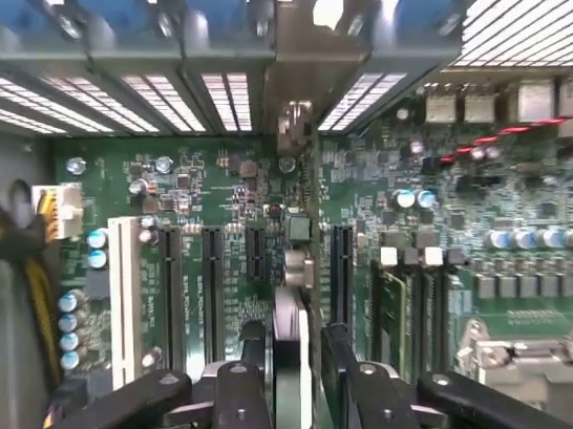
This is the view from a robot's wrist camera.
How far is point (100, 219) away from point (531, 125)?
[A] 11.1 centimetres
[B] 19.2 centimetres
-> B
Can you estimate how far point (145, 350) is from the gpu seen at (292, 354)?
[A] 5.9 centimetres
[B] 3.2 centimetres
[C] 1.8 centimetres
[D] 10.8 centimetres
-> D
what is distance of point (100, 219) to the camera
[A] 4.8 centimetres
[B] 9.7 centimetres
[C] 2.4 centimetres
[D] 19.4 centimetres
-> D
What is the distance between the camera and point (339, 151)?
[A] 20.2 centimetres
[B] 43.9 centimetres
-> A
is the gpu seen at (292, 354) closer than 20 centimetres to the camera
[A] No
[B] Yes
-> B
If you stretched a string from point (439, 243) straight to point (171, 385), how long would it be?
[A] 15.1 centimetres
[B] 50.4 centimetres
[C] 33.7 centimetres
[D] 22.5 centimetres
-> A
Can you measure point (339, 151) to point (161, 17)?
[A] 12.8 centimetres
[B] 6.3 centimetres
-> A
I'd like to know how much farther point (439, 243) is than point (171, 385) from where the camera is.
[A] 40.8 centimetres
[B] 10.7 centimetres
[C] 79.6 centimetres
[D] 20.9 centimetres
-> B
